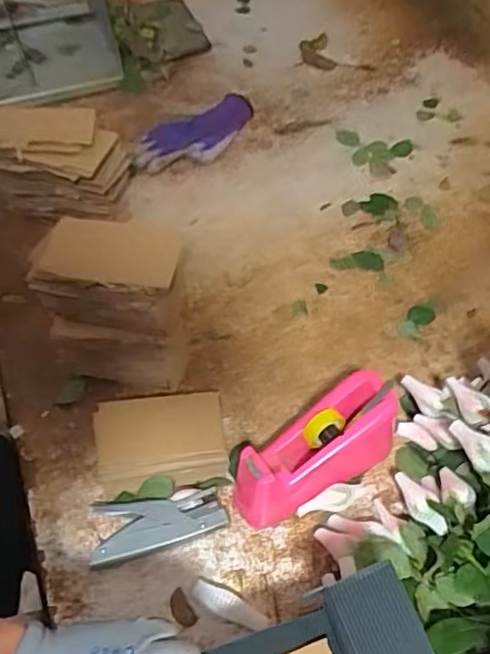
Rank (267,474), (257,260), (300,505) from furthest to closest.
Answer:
(257,260), (300,505), (267,474)

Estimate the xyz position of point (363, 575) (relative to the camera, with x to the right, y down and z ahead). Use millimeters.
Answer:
(94, 199, 441)

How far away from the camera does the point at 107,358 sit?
747 mm

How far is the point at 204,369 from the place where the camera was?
0.79 m

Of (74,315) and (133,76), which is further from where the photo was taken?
(133,76)

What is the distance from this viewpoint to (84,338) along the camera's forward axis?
0.72 m

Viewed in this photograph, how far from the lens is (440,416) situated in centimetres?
67.6

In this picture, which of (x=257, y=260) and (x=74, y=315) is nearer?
(x=74, y=315)

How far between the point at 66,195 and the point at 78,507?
419 mm

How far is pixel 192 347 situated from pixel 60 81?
1.790ft

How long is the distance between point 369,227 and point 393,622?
634 mm

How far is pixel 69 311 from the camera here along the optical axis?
0.70m

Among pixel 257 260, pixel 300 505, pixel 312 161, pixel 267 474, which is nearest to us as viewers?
pixel 267 474

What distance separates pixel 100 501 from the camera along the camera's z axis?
67.6 cm

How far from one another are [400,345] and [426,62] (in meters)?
0.64

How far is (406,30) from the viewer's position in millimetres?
1205

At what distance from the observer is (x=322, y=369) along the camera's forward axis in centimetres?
77.9

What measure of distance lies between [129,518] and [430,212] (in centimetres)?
64.2

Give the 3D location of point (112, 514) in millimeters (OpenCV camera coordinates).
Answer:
(-149, 215, 666)

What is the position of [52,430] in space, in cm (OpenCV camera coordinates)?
(-23.0, 13.1, 73.9)

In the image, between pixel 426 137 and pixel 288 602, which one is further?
pixel 426 137

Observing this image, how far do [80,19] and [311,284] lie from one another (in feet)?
2.06

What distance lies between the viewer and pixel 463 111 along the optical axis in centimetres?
107.8
